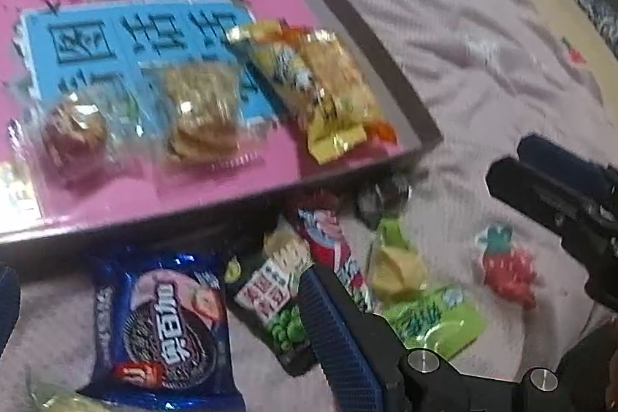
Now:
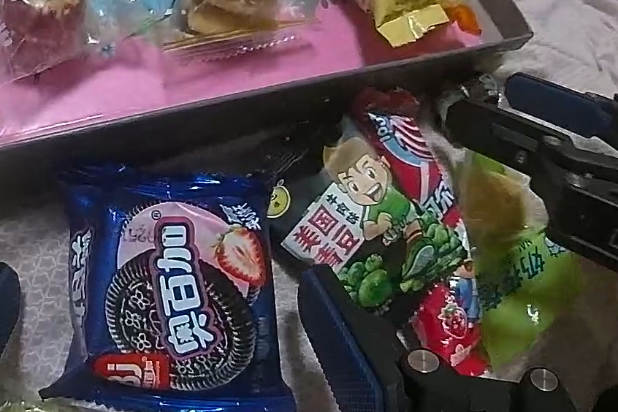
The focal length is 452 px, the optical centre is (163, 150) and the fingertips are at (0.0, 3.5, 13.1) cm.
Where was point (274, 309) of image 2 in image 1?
[228, 338]
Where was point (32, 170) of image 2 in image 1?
[70, 249]
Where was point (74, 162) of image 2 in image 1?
[100, 245]
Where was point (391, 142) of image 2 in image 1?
[313, 230]
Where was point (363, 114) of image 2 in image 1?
[294, 211]
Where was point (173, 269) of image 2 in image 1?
[165, 311]
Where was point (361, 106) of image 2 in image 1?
[293, 205]
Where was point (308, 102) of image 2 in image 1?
[255, 205]
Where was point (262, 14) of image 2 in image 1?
[226, 143]
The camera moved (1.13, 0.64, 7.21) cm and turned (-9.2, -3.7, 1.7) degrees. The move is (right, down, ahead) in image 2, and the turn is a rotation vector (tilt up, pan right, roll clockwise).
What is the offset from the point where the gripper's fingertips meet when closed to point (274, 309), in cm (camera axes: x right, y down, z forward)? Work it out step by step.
Match in image 1: (228, 338)
Lens distortion: too large to triangulate
Depth ≈ 11.1 cm
Right of the camera ≈ 2.9 cm
Down from the camera ≈ 4.2 cm
Offset = (right, down, depth) - fingertips = (2.9, 4.2, 11.1) - (0.0, 3.5, 13.1) = (2.9, 0.7, -2.0) cm
Between the fingers? maybe
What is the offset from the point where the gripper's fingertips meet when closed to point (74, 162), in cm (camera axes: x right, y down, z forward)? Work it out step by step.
Match in image 1: (100, 245)
Lens distortion: small
With the camera's turn undone = (100, 245) rotated by (9.2, 3.7, -1.7) degrees = (132, 172)
Shift in x = 132 - 74 = 58 px
Pixels from centre = 132 - 163 = -31 px
Depth = (focal length * move right - pixels from centre * move ahead) / shift = (452 * 1.13 - (-31) * 7.21) / 58 = (510.76 - (-223.51)) / 58 = 734.27 / 58 = 12.7 cm
Right of the camera = (x - centre x) * depth / focal length = (74 - 163) * 12.7 / 452 = -2.5 cm
Down from the camera = (y - centre y) * depth / focal length = (162 - 150) * 12.7 / 452 = 0.3 cm
Offset = (right, down, depth) - fingertips = (-2.5, 0.3, 12.7) - (0.0, 3.5, 13.1) = (-2.5, -3.2, -0.4) cm
Between the fingers? no
